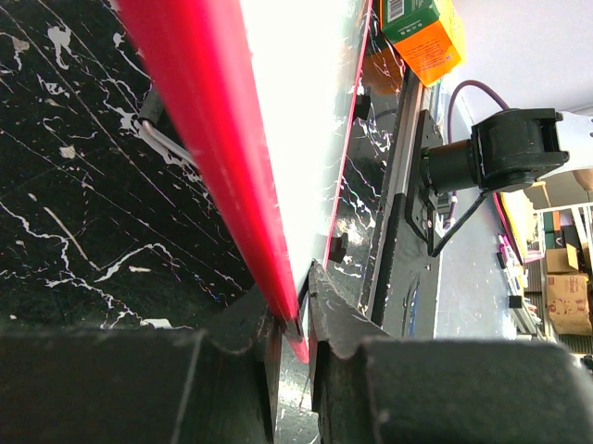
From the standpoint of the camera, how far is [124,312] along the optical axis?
0.175m

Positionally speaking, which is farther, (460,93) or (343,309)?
(460,93)

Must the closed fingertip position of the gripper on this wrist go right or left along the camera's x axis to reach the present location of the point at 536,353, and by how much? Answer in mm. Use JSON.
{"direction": "right", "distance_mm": 25}

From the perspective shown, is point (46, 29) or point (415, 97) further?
point (415, 97)

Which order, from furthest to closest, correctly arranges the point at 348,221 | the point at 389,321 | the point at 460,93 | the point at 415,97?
1. the point at 460,93
2. the point at 415,97
3. the point at 389,321
4. the point at 348,221

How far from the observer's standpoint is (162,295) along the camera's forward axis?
191mm

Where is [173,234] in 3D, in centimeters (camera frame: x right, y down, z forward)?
(-6.9, 0.5, 20.2)

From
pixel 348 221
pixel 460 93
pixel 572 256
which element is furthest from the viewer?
pixel 572 256

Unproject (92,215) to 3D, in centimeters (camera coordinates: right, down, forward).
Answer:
(-9.8, -0.4, 17.0)

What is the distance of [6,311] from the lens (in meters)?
0.141

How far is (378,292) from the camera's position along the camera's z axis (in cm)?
37.2

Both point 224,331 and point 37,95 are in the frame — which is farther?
point 37,95

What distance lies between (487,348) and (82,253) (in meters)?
0.175

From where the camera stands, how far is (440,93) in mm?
590

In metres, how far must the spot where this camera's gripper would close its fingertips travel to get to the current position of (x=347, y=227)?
0.198

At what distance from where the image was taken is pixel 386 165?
42.3 cm

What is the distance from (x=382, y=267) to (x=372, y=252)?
0.024 m

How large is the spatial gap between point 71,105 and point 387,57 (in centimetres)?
38.9

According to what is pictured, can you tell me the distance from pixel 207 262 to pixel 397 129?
333mm

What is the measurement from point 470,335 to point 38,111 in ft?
1.941

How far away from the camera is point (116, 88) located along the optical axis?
0.615 feet

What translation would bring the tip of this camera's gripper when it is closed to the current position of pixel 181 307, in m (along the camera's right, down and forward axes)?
(-0.063, 0.026, 0.050)

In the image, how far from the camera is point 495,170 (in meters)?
0.399

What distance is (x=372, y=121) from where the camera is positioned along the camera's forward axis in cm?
40.9

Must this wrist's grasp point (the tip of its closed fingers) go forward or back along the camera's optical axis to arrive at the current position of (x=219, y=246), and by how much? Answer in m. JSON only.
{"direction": "forward", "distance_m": 0.074}

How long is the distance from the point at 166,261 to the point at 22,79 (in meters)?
0.105

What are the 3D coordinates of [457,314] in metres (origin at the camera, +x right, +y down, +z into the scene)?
(0.232, 0.131, 0.523)
